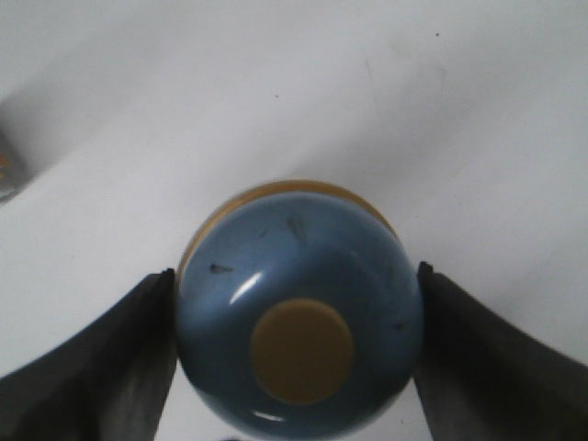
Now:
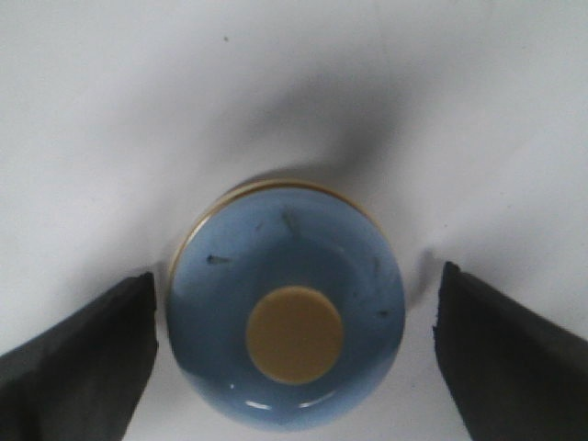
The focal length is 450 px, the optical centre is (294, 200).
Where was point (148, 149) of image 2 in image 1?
[233, 164]
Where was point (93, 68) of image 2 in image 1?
[202, 115]
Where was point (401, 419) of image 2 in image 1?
hidden
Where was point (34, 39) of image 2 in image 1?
[168, 98]
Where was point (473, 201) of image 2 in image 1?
[440, 201]
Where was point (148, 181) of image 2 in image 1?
[232, 183]
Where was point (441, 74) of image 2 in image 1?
[418, 120]
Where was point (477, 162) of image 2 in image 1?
[442, 175]
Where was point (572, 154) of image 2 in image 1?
[506, 172]
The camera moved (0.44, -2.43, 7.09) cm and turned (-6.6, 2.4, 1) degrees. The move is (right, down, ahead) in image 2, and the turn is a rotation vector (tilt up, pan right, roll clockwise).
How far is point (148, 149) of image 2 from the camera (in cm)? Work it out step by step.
In image 1: (233, 164)
Lens distortion: small
With the camera's turn undone = (233, 164) rotated by (6.6, -2.4, -1) degrees = (211, 112)
Parallax in x = 211 − 148 = 63 px
Pixels from centre = 211 − 294 = -83 px
Depth = (focal length × move right − pixels from centre × move ahead) ÷ parallax = (450 × 0.44 − (-83) × 7.09) ÷ 63 = (198 − (-588.47)) ÷ 63 = 786.47 ÷ 63 = 12.5 cm
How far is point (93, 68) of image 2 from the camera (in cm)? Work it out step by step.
In image 1: (202, 115)
Lens distortion: small
With the camera's turn undone = (202, 115) rotated by (6.6, -2.4, -1) degrees = (177, 61)
Parallax in x = 177 − 93 = 84 px
Pixels from centre = 177 − 294 = -117 px
Depth = (focal length × move right − pixels from centre × move ahead) ÷ parallax = (450 × 0.44 − (-117) × 7.09) ÷ 84 = (198 − (-829.53)) ÷ 84 = 1027.53 ÷ 84 = 12.2 cm
